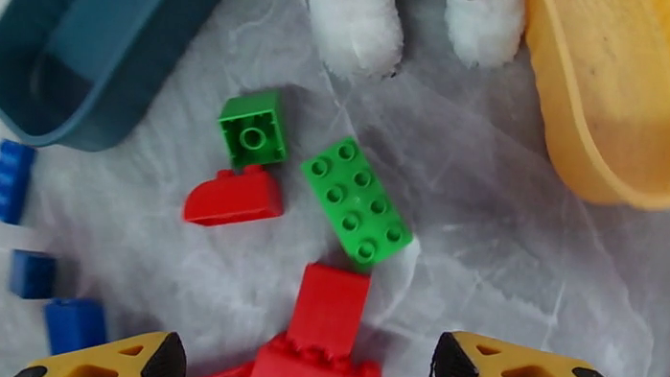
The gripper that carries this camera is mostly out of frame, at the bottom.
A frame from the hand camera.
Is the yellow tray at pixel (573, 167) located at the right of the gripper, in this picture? Yes
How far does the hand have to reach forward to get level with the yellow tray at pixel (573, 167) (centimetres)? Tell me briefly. 9.3 centimetres along the approach axis.
